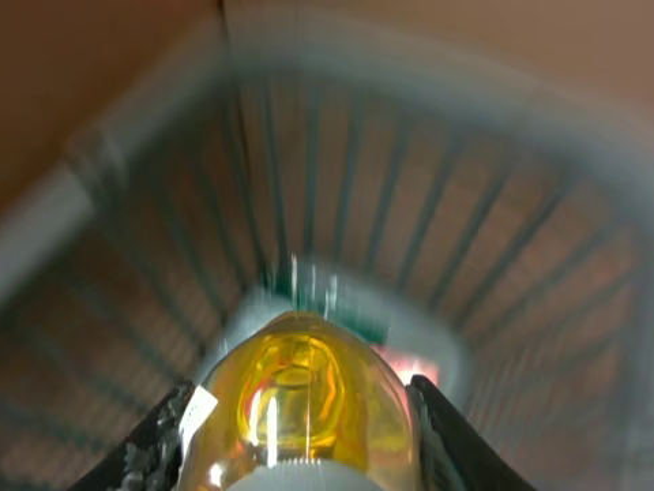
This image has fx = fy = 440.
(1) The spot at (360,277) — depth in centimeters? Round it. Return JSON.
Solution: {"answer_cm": 45}
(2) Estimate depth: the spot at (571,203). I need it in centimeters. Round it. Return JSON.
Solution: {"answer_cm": 27}
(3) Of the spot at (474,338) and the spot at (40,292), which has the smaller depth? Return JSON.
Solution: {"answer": "spot at (40,292)"}
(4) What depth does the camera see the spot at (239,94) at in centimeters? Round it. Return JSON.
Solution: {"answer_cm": 28}
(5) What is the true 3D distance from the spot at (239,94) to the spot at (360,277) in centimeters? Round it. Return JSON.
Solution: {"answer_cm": 23}
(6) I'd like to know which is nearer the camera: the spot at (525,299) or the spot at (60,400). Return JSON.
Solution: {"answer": "spot at (60,400)"}
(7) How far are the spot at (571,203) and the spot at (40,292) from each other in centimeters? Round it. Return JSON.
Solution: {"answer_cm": 30}
